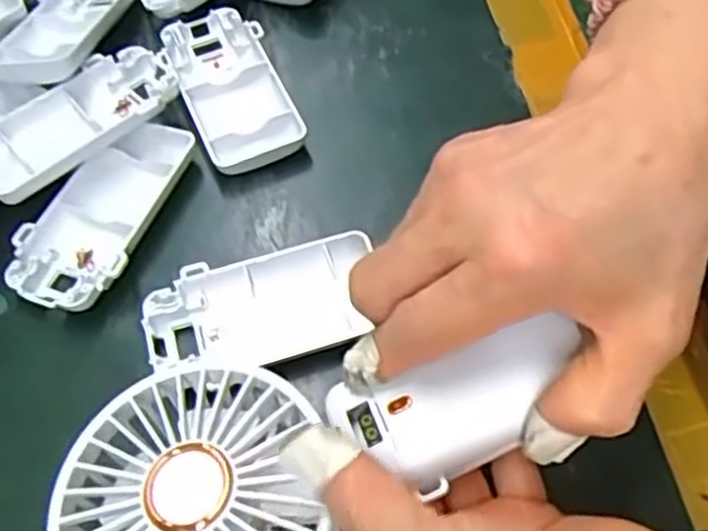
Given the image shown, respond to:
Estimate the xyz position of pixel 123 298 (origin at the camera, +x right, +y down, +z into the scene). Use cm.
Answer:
(-9.8, 1.4, 31.5)

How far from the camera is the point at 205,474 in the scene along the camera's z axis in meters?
0.226

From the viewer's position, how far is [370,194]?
332 mm

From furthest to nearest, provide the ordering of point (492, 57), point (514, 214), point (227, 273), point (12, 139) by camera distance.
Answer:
point (492, 57) → point (12, 139) → point (227, 273) → point (514, 214)

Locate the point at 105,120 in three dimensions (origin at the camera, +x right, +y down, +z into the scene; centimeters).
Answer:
(-11.7, -6.8, 34.0)

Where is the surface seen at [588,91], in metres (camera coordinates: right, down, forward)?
(0.073, -0.054, 0.223)

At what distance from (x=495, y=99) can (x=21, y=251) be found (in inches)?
8.91

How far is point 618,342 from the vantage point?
201 mm

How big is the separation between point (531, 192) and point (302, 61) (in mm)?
212

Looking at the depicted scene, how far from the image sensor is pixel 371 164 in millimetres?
340

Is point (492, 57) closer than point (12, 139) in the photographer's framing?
No

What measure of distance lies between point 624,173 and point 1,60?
0.282 m

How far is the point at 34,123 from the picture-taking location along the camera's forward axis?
0.334m

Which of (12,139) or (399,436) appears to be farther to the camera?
(12,139)

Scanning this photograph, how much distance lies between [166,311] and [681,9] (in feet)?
0.697

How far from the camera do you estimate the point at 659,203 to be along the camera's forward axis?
196 mm

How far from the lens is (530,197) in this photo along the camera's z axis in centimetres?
19.4

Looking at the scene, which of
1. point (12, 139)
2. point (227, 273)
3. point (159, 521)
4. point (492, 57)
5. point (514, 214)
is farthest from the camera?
point (492, 57)

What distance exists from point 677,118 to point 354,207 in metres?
0.156

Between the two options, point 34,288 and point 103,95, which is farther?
point 103,95

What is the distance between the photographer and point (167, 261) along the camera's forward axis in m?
0.320

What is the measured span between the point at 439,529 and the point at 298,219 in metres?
0.169

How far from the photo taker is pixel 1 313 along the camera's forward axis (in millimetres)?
308
